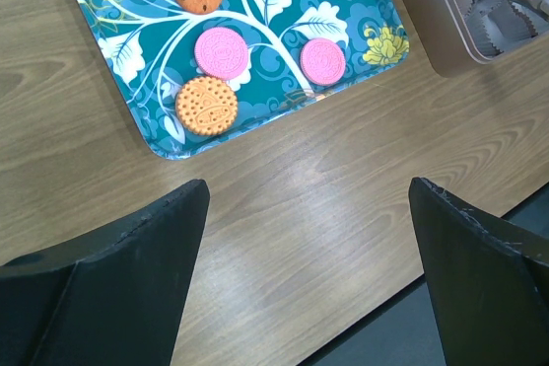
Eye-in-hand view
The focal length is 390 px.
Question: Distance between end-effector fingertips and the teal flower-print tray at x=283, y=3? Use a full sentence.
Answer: The straight-line distance between the gripper tips and the teal flower-print tray is 25.0 centimetres.

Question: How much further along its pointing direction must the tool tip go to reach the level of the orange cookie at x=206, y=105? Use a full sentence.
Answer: Only counting the approach direction, the orange cookie at x=206, y=105 is forward of the fingertip plane by 13.6 centimetres.

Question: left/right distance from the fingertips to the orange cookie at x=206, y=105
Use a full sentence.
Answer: Lining my fingers up with the orange cookie at x=206, y=105 takes a sideways move of 8.1 centimetres left.

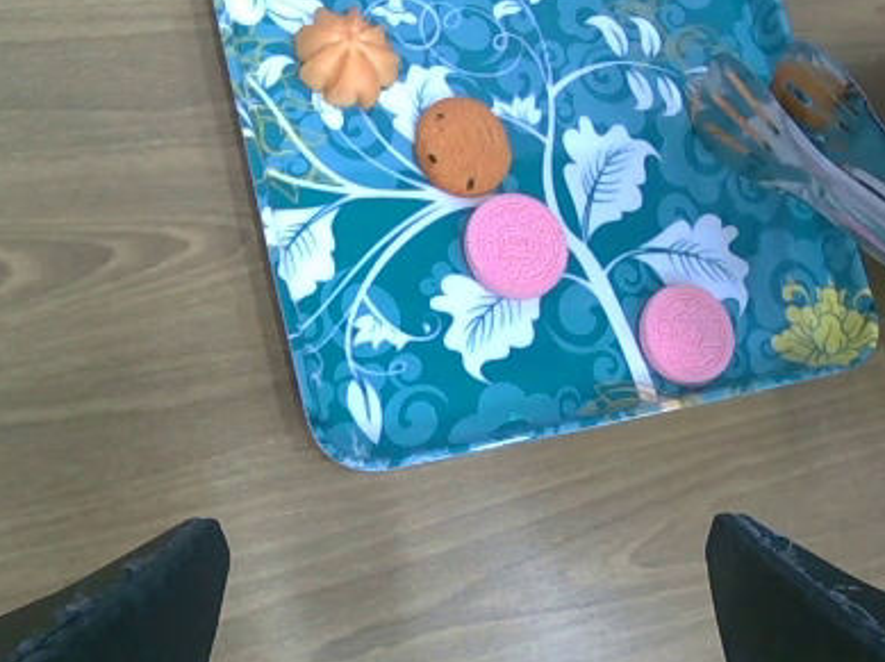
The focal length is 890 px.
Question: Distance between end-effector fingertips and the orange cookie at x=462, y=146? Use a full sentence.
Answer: The straight-line distance between the gripper tips and the orange cookie at x=462, y=146 is 25.6 centimetres.

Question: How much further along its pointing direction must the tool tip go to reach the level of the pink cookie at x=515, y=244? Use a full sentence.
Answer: Only counting the approach direction, the pink cookie at x=515, y=244 is forward of the fingertip plane by 21.1 centimetres.

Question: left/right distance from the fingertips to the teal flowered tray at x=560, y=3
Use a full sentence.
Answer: Lining my fingers up with the teal flowered tray takes a sideways move of 4.2 centimetres right.

